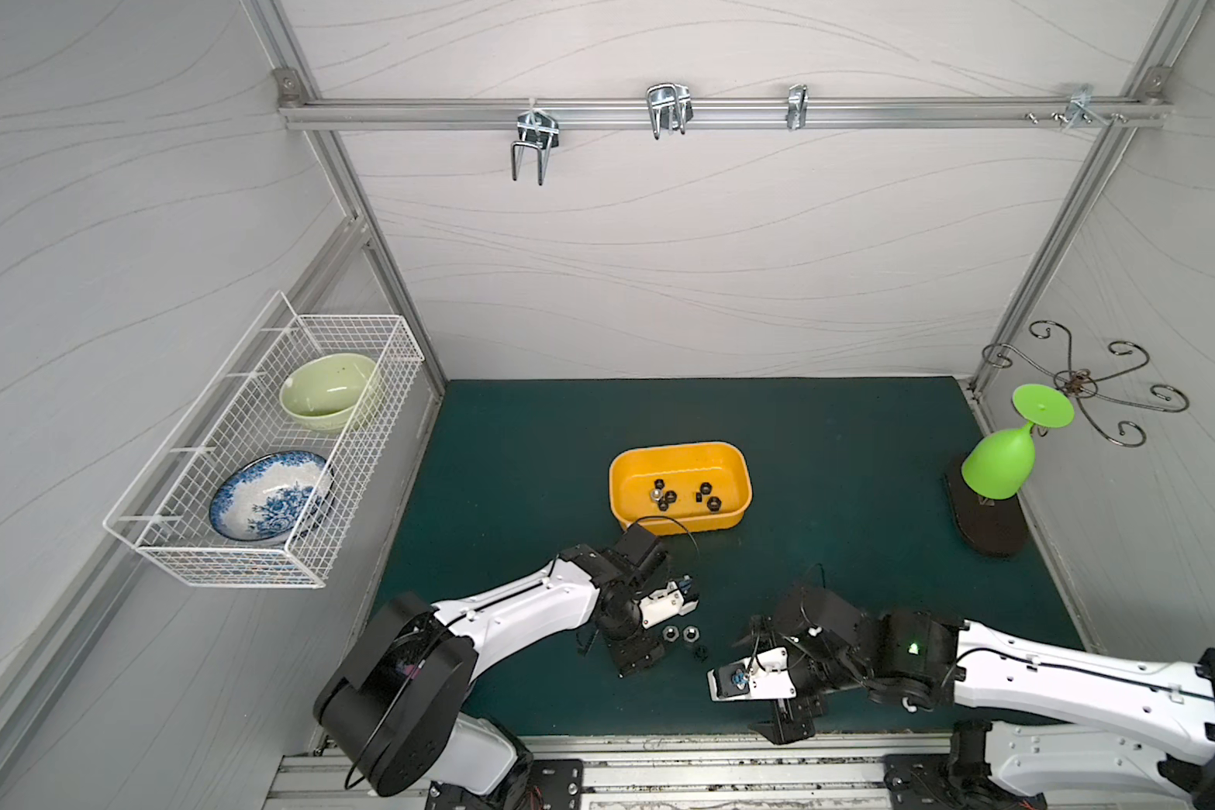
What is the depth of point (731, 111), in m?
0.795
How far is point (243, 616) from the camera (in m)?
0.714
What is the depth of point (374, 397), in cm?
69.8
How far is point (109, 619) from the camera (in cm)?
52.4
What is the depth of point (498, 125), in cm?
81.3
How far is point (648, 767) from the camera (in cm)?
77.6
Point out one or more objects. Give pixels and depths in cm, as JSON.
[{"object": "metal bracket hook", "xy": [1080, 108], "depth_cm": 78.0}, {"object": "green plastic goblet", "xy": [999, 466], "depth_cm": 80.1}, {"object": "metal clip hook", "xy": [671, 113], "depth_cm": 77.3}, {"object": "black cylinder stand", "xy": [997, 525], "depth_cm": 100.1}, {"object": "blue white patterned bowl", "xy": [277, 497], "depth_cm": 65.6}, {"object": "metal double hook", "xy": [540, 128], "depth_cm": 79.9}]
